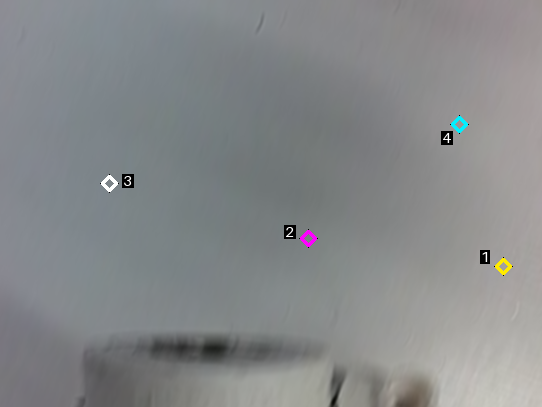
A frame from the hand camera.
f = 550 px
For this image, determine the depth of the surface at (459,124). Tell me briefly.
About 406 mm from the camera.
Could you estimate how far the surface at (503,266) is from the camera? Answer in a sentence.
The camera is 369 mm from the surface at (503,266).
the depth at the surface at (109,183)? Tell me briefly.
Roughly 409 mm from the viewpoint.
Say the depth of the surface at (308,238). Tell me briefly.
386 mm, roughly.
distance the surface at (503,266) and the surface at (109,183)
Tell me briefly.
Estimated: 296 mm.
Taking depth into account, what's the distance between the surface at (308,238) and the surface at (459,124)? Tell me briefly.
Estimated: 146 mm.
